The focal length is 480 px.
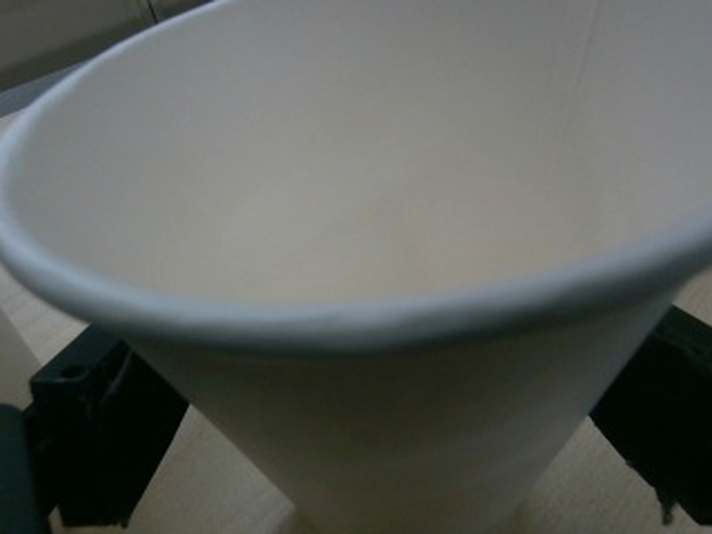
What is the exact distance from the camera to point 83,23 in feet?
3.853

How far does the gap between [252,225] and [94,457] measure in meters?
0.047

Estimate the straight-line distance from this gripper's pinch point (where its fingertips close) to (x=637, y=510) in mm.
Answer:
79

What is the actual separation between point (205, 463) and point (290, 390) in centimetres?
11.3

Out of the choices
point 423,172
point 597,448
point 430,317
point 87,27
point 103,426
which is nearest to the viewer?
point 430,317

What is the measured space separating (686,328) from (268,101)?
0.272 ft

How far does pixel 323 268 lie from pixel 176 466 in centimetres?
8.2

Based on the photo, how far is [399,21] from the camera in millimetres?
105

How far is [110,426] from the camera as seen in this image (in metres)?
0.066

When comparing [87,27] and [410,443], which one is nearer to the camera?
[410,443]

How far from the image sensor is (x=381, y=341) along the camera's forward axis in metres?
0.034

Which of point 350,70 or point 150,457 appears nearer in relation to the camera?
point 150,457

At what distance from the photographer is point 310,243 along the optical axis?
3.88 inches

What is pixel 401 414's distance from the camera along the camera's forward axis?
0.145ft

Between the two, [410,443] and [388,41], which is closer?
[410,443]

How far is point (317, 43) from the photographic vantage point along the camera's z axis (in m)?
0.107

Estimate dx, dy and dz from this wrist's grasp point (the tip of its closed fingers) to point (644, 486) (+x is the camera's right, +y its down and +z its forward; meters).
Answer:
(0.064, 0.046, 0.006)

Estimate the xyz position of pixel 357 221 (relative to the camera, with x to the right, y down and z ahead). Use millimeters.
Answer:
(0, -9, 100)

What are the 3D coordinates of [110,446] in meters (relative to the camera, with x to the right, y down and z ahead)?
(-0.034, 0.025, 0.066)

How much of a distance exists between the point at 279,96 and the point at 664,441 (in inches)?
3.53

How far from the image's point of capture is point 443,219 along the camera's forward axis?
0.321 ft

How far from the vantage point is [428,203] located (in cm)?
9.7

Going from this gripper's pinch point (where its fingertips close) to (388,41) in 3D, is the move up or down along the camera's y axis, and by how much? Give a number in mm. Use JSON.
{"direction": "up", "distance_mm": 58}

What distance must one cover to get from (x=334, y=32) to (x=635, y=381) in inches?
3.54

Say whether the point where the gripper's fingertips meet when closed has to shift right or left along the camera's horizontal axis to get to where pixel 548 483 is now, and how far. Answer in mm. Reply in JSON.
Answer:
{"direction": "right", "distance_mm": 42}

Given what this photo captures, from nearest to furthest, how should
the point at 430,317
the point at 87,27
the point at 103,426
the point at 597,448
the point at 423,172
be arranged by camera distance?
the point at 430,317
the point at 103,426
the point at 423,172
the point at 597,448
the point at 87,27

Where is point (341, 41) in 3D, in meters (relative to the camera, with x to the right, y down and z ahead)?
(-0.003, -0.050, 0.107)
